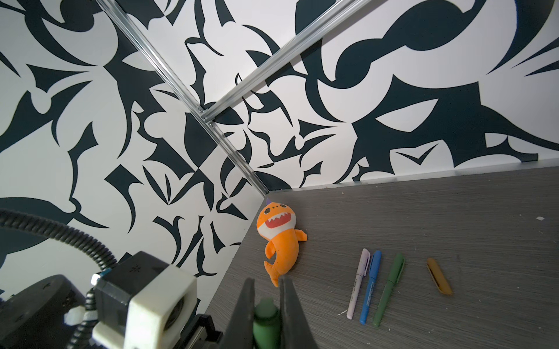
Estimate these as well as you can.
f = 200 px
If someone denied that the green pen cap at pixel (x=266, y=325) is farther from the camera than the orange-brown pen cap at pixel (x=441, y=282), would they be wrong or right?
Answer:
right
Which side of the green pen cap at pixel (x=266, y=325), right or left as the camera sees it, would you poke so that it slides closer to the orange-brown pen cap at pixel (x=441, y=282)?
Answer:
left
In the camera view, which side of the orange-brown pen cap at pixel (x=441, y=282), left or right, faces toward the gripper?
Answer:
left
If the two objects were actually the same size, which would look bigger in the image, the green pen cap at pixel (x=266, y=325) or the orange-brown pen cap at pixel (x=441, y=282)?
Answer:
the green pen cap
